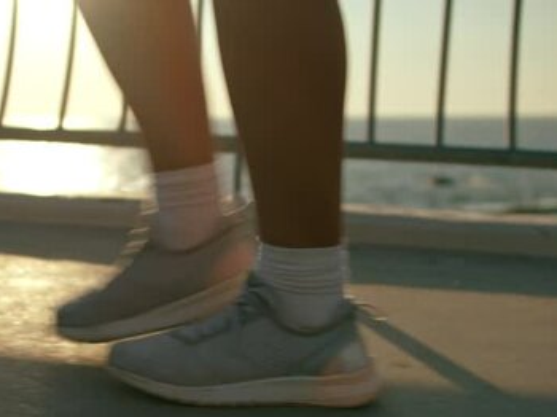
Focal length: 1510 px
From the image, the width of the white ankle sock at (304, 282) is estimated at 9 cm.
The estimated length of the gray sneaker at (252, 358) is 26 cm.
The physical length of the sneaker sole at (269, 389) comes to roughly 27 cm.
